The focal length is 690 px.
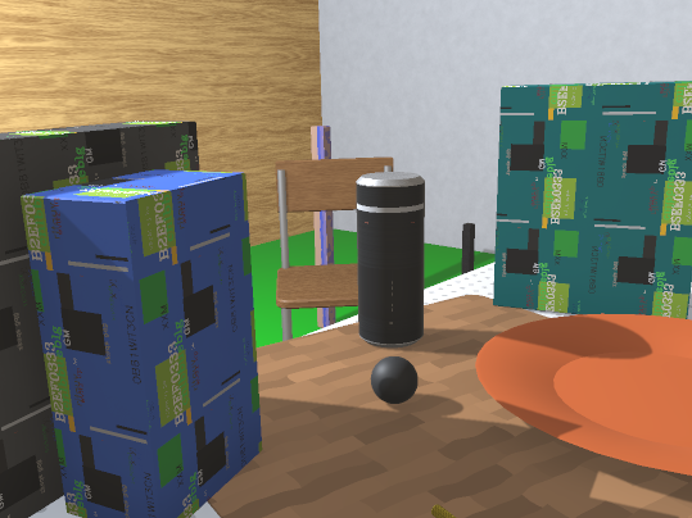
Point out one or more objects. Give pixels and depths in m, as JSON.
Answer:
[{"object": "can", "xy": [390, 258], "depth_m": 0.523}, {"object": "ball", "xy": [394, 380], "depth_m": 0.436}, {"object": "box", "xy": [600, 196], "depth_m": 0.583}]

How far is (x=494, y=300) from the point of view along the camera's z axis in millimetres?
640

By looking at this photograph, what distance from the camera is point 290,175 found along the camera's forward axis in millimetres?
2440

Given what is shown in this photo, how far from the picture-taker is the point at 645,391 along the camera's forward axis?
45.4 centimetres

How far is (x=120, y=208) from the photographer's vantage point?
27.6 centimetres

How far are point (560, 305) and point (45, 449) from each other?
0.444 meters

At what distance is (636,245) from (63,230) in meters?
0.464

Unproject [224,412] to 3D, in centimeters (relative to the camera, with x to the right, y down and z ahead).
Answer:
(-6.4, 8.0, 35.4)

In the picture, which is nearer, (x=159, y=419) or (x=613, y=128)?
(x=159, y=419)

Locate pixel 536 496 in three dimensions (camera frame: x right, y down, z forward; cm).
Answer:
(9.6, 12.0, 34.9)

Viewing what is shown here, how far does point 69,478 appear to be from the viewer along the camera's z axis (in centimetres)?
33.1

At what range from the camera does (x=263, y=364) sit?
20.38 inches

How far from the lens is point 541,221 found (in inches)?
23.88

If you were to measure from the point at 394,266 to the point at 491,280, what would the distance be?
0.237 m

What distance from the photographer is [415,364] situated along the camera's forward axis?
1.683 feet

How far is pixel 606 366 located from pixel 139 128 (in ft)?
1.164

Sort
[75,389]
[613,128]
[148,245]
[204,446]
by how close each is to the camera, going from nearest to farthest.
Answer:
[148,245] < [75,389] < [204,446] < [613,128]

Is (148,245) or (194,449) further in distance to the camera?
(194,449)
